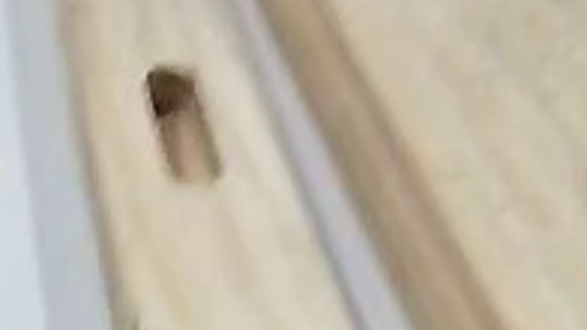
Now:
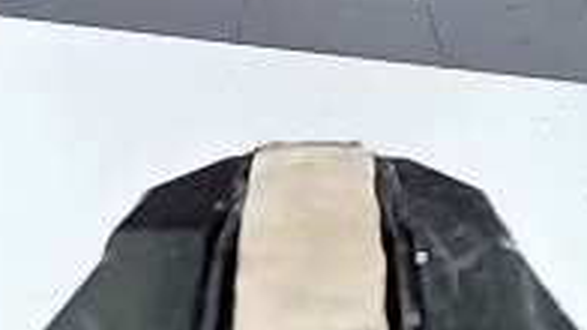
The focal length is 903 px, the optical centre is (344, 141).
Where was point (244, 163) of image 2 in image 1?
moved
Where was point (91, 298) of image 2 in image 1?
on the gripper
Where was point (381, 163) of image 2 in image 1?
moved
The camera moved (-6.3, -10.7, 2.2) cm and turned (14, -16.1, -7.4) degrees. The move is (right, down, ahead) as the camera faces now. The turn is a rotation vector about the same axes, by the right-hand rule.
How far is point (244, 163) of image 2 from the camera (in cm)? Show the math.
Same point in image 1: it moved, so can't triangulate
Depth by eye ≈ 8.6 cm
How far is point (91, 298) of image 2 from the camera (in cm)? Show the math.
Same point in image 1: it moves with the camera, so can't triangulate
Depth by eye ≈ 6.7 cm
